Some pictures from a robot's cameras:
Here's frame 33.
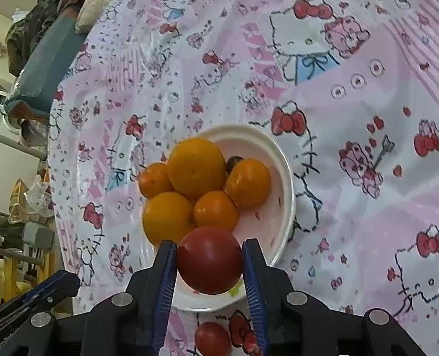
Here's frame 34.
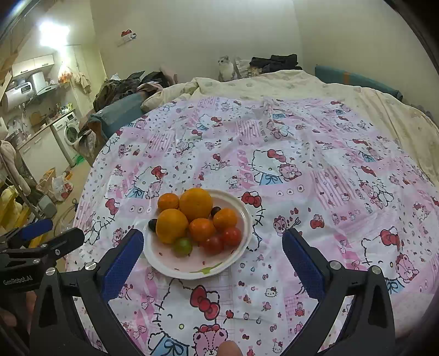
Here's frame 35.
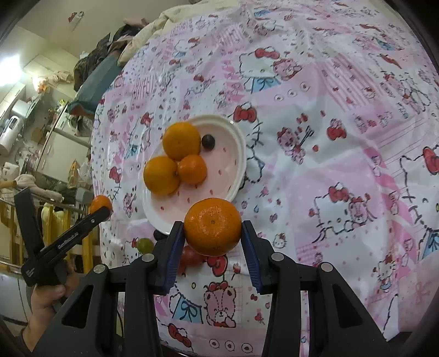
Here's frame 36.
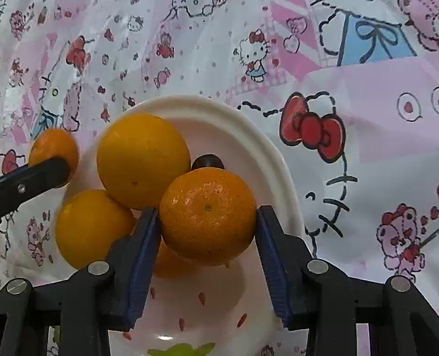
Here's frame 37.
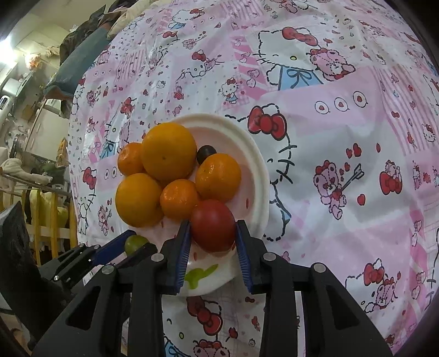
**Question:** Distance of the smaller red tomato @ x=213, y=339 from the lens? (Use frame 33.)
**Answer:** About 21.7 centimeters.

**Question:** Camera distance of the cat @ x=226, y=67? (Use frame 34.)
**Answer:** About 115.1 centimeters.

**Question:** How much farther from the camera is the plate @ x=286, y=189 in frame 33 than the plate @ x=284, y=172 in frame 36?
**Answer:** 8.4 centimeters.

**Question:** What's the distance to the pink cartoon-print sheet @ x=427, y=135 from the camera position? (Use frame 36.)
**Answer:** About 12.0 centimeters.

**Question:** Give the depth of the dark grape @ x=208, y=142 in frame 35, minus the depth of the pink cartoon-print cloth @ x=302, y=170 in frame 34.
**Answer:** -7.5 centimeters.

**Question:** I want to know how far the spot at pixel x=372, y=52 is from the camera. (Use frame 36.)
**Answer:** About 14.1 centimeters.

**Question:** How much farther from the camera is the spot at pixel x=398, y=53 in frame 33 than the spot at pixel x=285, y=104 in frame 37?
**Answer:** 5.0 centimeters.

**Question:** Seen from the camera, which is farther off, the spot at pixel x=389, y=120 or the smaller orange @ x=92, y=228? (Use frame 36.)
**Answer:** The smaller orange @ x=92, y=228.

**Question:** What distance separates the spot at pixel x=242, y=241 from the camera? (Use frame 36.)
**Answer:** About 11.3 centimeters.

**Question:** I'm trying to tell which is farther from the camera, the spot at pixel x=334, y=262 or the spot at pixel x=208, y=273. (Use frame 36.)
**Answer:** The spot at pixel x=208, y=273.

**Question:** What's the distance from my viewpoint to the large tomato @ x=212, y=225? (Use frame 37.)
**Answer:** About 11.0 centimeters.

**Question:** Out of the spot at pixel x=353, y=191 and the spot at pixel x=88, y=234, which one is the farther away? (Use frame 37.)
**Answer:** The spot at pixel x=88, y=234.

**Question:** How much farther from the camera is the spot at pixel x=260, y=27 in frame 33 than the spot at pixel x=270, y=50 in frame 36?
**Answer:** 15.9 centimeters.

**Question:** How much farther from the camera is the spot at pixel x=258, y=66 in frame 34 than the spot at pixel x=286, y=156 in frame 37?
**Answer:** 108.2 centimeters.

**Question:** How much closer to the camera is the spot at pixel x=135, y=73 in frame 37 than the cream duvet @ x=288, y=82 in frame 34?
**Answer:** 65.0 centimeters.

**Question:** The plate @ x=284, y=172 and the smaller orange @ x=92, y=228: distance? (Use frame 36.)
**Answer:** About 12.0 centimeters.

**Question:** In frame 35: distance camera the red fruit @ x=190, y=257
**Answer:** About 20.4 centimeters.

